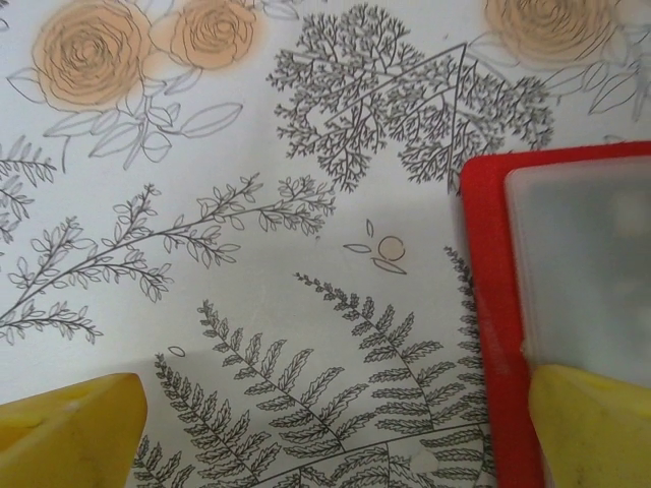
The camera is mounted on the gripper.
(1) For this image, determine the depth of pixel (x=394, y=48).
Solution: 0.123 metres
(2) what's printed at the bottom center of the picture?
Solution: It's a line drawing of fern-like fronds.
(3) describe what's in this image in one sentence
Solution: Two yellow gripper fingers are over a white surface printed with orange flowers and dark line-drawn leaves, with a flat red item with a clear, whitish panel on the right.
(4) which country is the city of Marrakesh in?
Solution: Marrakesh is in Morocco.
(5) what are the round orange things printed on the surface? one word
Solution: Flowers
(6) Distance of the card holder at pixel (x=485, y=305) from the lens?
Solution: 0.106 metres
